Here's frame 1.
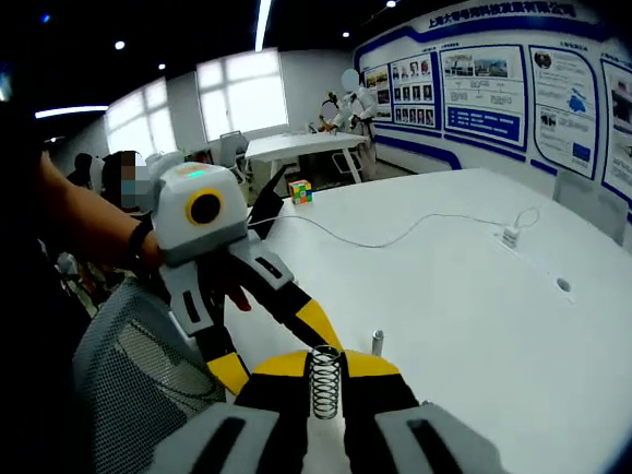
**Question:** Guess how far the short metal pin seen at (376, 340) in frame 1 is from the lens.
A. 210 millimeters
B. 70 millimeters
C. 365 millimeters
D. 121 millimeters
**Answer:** A

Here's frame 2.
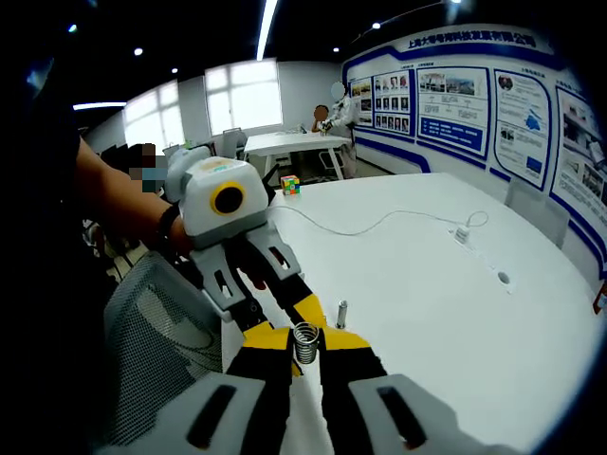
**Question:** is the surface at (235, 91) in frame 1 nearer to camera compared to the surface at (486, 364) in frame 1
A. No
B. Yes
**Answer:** A

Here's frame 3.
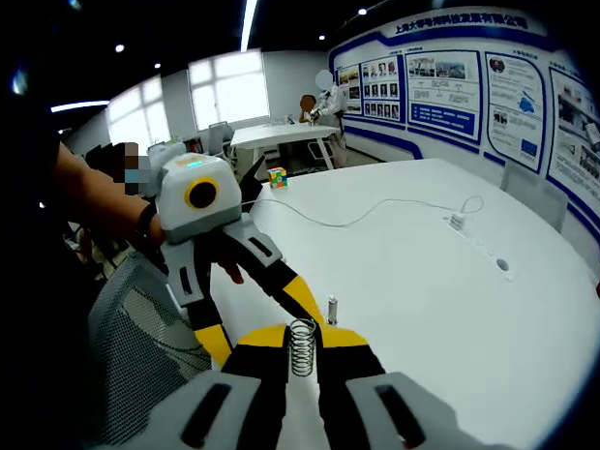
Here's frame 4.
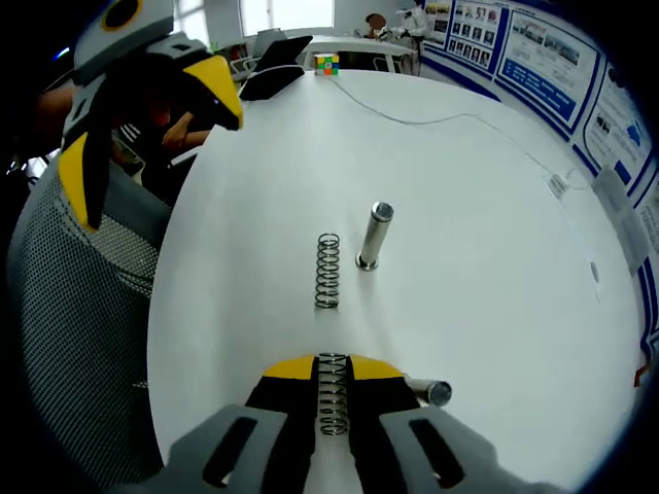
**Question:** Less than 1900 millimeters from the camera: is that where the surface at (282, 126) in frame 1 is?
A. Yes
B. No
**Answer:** B

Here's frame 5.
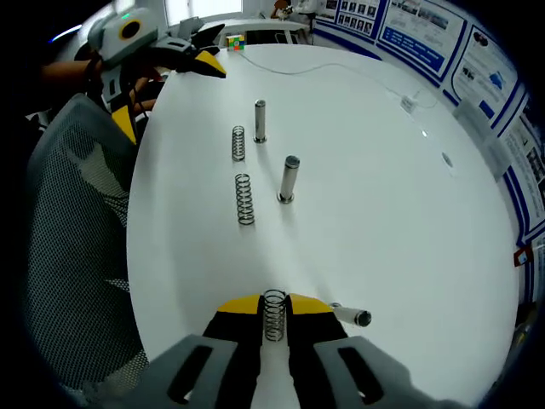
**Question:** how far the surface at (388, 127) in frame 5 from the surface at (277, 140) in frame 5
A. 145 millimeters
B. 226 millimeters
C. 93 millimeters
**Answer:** B

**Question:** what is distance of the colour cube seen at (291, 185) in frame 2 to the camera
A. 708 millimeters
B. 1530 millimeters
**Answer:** A

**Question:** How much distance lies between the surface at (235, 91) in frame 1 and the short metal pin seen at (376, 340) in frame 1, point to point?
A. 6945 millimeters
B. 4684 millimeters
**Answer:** B

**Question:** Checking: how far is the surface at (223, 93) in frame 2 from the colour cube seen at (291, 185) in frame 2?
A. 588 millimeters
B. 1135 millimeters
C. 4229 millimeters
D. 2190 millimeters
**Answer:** C

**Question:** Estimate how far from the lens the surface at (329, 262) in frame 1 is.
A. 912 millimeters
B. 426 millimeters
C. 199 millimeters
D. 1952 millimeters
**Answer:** B

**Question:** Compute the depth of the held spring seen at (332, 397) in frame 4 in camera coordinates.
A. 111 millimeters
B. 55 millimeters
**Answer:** A

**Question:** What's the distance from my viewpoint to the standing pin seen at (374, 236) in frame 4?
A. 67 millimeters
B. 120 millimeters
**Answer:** B

